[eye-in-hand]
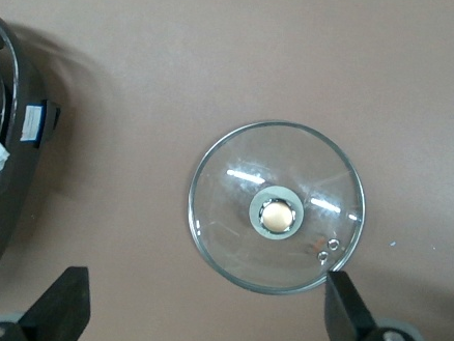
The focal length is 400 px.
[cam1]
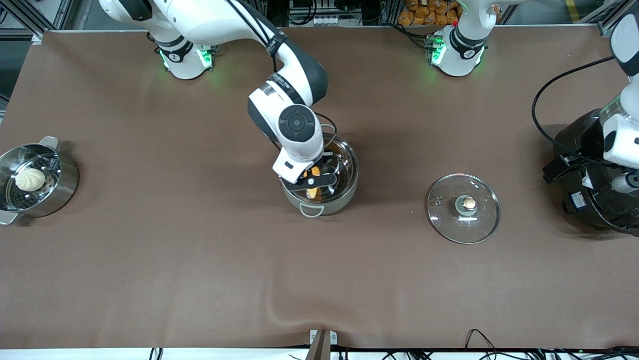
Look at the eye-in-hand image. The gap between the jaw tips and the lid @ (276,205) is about 34.1 cm.
